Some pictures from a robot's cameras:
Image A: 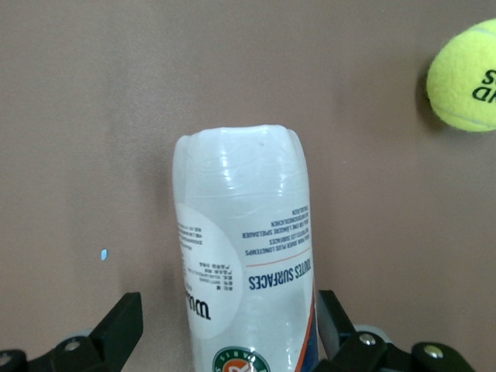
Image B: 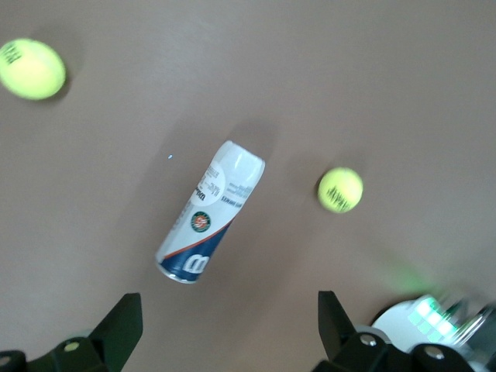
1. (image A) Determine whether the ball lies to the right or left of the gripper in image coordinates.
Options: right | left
right
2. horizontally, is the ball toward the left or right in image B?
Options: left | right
left
